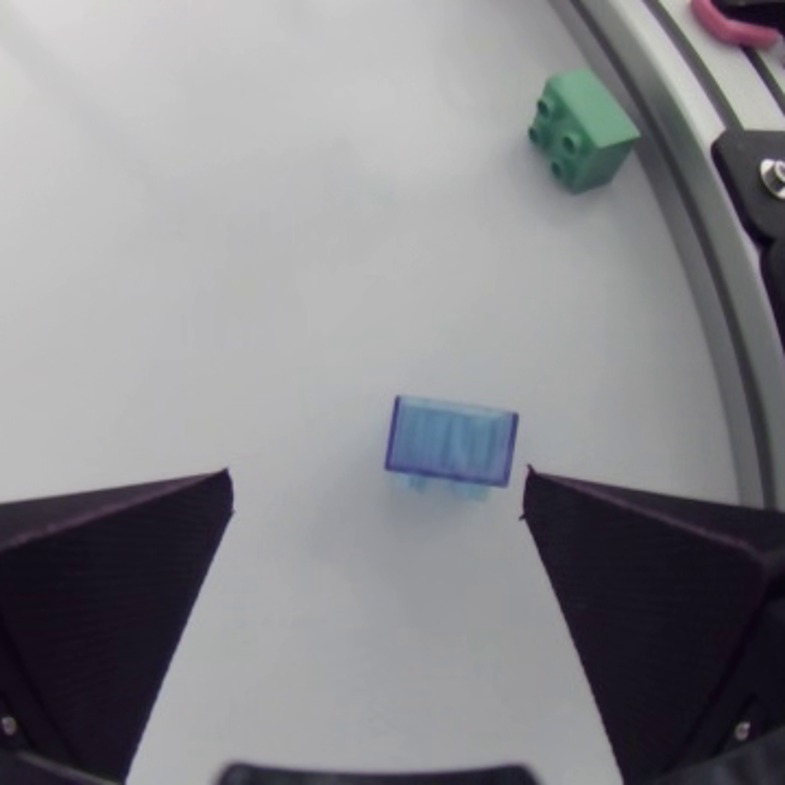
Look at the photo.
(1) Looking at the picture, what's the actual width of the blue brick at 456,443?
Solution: 1.9 centimeters
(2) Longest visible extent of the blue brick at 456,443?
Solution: 3.1 centimeters
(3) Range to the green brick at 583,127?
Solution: 13.4 centimeters
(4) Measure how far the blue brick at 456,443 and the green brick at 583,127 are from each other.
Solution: 10.5 centimeters
